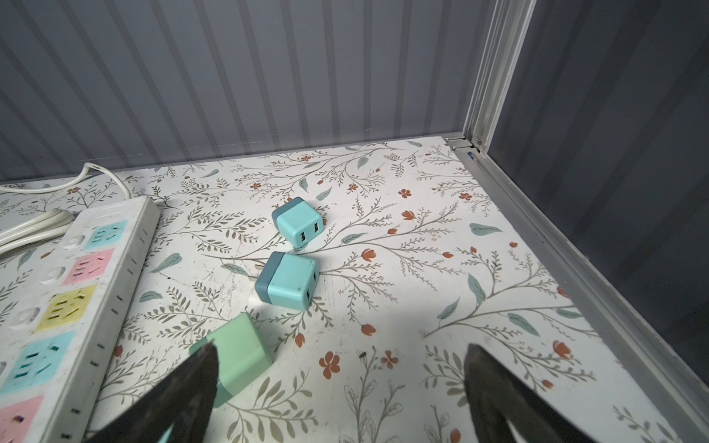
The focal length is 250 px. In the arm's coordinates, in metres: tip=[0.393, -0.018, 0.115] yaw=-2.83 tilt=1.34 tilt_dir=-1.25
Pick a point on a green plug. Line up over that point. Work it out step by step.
Green plug: at (245, 360)
Spot straight below the gripper: (348, 429)
Error right in the picture ≈ -0.069 m
Error up in the picture ≈ 0.033 m
Picture right, in the arm's axes = (cos(yaw), sin(yaw)) = (cos(-2.83), sin(-2.83)) = (-0.952, -0.307)
Picture up, in the arm's axes = (-sin(yaw), cos(yaw)) = (0.307, -0.952)
Move = error right × picture right + error up × picture up = -0.069 × (-0.952, -0.307) + 0.033 × (0.307, -0.952) = (0.076, -0.010) m
Goal = tip + move = (0.393, -0.018) + (0.076, -0.010) = (0.469, -0.028) m
Distance to move = √(0.076² + (-0.010)²) = 0.077 m
Lined up already (within 0.02 m)? 0.077 ≥ 0.02, so no
